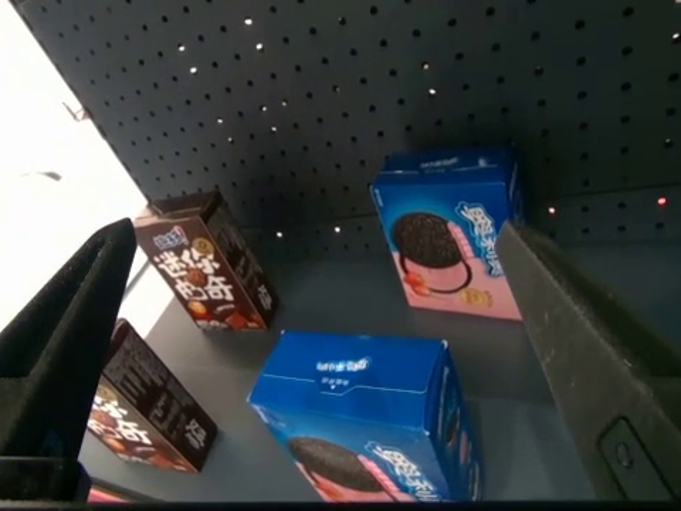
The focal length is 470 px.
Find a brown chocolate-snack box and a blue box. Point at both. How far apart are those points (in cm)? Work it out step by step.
Brown chocolate-snack box: pixel (196, 249), depth ≈ 43.7 cm
Blue box: pixel (356, 396), depth ≈ 22.2 cm
Gap across the image ≈ 13.9 cm
Depth gap = 43.7 - 22.2 = 21.5 cm
Straight-line distance = √(gap across the image² + depth gap²) = √(13.9² + 21.5²) = 25.6 cm
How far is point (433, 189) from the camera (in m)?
0.32
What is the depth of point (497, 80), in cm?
34.3
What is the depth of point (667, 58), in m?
0.30
